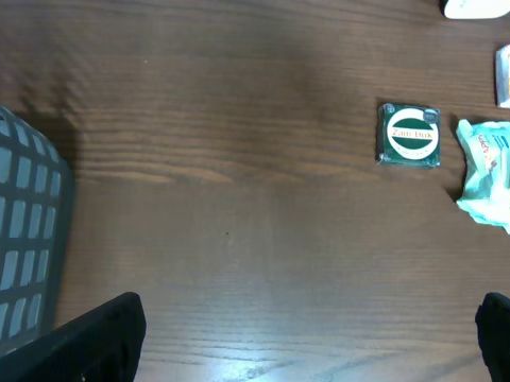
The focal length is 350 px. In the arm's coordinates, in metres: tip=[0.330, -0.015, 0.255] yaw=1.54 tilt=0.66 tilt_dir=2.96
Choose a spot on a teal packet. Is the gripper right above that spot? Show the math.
Teal packet: pixel (488, 201)
Spot straight below the gripper: (277, 274)
Error right in the picture ≈ 0.215 m
Error up in the picture ≈ 0.076 m
Picture right, in the arm's axes = (cos(yaw), sin(yaw)) = (cos(1.54), sin(1.54)) = (0.031, 1.000)
Picture up, in the arm's axes = (-sin(yaw), cos(yaw)) = (-1.000, 0.031)
Move = error right × picture right + error up × picture up = 0.215 × (0.031, 1.000) + 0.076 × (-1.000, 0.031) = (-0.069, 0.217) m
Target = tip + move = (0.330, -0.015) + (-0.069, 0.217) = (0.261, 0.202) m
Distance to move = √((-0.069)² + 0.217²) = 0.228 m
Lined up (within 0.02 m)? 0.228 ≥ 0.02, so no
